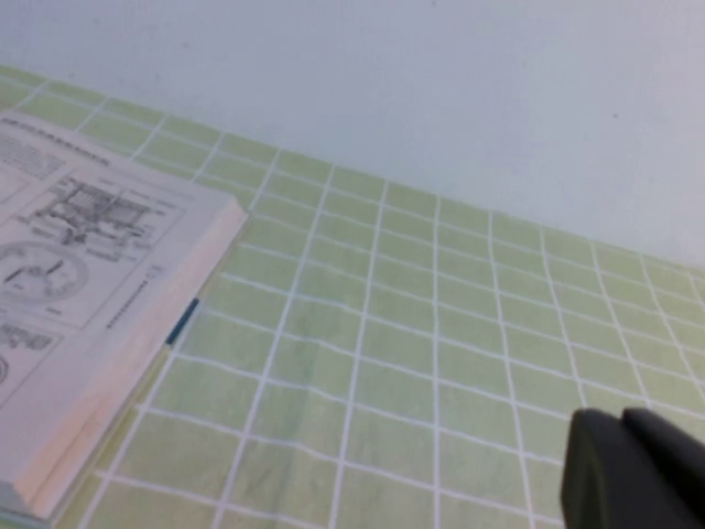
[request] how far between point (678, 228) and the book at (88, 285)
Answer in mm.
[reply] 500 millimetres
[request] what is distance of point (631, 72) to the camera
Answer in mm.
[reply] 519 millimetres
